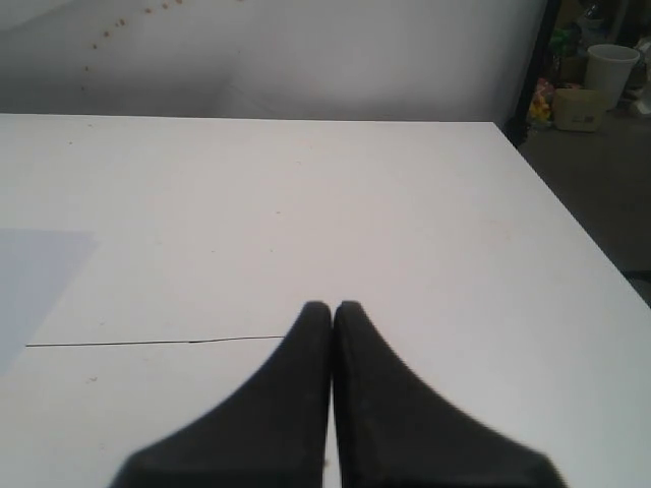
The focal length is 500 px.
Q: Say how much deeper the point at (402, 181) sits than the point at (364, 443). Report lengths in centimetres. Leave out the unit.
A: 49
Q: Say how much deeper the point at (290, 136) sits than the point at (44, 406). Report lengths in centimetres. Leave out the unit.
A: 34
Q: Say how much deeper the point at (196, 201) sits than the point at (535, 436). Report lengths in centimetres. Leave out the unit.
A: 19
Q: The point at (618, 141) is how far from the camera (centimetres)? Leave out the unit.
A: 250
Q: What is the Euclidean distance between the point at (535, 436) and the point at (402, 181) (centimetres)? Leave out the unit.
A: 31
